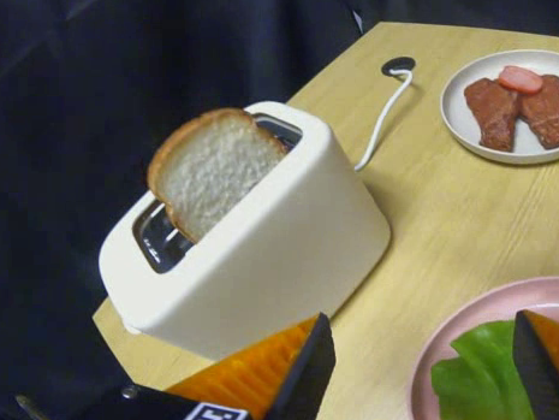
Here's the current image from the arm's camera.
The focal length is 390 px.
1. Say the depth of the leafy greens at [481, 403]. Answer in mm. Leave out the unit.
213
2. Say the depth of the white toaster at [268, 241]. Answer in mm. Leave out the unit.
254
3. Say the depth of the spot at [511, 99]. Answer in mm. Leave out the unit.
367
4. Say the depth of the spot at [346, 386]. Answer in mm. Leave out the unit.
308
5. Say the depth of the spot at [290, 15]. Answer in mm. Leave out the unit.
893
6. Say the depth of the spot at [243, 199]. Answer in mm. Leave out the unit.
247
